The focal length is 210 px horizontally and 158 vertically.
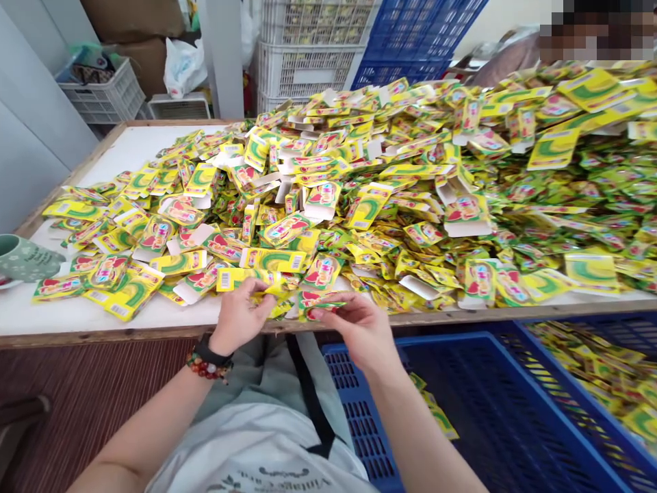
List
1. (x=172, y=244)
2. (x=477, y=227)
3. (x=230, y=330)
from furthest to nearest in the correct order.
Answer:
(x=477, y=227), (x=172, y=244), (x=230, y=330)

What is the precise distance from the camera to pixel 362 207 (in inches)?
18.66

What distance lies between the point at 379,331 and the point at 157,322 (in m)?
0.36

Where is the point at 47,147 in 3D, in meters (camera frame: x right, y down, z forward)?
(-1.333, -0.655, 0.657)

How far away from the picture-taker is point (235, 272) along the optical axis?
35.7 centimetres

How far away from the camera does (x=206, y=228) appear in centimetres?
34.3

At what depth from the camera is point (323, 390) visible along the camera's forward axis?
1.416 feet

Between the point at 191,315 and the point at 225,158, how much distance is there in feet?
1.45

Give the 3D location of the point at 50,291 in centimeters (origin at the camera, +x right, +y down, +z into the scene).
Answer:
(-49.8, 11.3, 25.0)

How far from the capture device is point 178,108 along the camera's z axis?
1.42 m

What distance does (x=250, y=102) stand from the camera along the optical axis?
175.9 centimetres

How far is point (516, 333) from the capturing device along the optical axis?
0.86m

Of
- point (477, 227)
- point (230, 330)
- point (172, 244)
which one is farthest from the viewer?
point (477, 227)

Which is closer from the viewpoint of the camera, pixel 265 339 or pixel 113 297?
pixel 113 297

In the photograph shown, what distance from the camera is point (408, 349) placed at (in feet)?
3.49

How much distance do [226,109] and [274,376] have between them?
2.18 meters

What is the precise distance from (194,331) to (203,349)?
9.2 cm

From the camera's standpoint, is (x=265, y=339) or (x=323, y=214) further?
(x=265, y=339)

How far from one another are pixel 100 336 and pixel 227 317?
234mm

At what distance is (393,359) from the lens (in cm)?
26.5

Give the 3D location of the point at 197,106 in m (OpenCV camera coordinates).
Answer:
(-1.006, -1.494, 1.469)

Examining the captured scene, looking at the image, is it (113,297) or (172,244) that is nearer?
(113,297)

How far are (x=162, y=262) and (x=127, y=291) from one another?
0.09 meters
